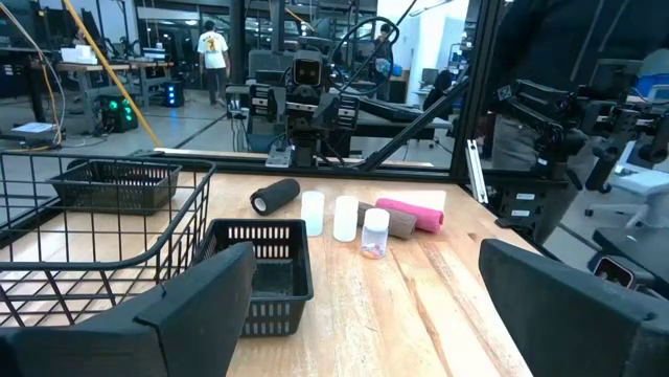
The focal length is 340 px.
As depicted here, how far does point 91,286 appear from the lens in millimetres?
361

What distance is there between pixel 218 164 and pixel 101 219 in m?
0.275

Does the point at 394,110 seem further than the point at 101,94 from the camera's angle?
No

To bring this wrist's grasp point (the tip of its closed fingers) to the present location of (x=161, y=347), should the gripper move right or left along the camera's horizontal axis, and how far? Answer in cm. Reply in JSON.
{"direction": "left", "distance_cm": 4.1}

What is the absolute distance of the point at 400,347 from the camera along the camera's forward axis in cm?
31.7

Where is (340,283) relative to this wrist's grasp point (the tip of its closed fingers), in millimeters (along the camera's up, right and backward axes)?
(-89, -7, -293)

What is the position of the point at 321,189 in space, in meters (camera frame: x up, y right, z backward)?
(0.006, -0.032, -0.691)

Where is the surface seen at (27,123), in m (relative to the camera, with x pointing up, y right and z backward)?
(0.750, -3.366, -3.643)

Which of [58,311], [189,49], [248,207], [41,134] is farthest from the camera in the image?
[189,49]

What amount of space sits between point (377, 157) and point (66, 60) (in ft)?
13.692

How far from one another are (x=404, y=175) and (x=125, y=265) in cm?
63.9

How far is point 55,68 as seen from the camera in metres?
3.482

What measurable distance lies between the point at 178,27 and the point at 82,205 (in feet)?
15.653

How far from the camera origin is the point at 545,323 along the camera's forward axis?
0.256 feet

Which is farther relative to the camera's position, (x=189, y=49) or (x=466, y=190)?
(x=189, y=49)

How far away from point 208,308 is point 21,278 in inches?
17.06

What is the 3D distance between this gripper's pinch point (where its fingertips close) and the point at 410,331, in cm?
26.4

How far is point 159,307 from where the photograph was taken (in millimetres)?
64

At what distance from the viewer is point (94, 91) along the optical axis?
3557 mm

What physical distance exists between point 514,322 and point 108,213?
23.00 inches

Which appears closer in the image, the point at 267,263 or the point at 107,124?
the point at 267,263

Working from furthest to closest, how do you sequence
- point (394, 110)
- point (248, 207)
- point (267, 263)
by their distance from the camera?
point (394, 110) → point (248, 207) → point (267, 263)

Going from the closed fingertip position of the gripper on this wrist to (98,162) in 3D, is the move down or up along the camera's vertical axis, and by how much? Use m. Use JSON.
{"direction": "up", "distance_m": 0.066}

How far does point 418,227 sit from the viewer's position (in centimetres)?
55.4

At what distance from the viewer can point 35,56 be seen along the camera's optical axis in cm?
350.3

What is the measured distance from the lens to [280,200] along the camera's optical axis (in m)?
0.580

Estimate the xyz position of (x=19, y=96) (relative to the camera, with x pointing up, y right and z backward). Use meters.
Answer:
(1.017, -3.400, -3.587)
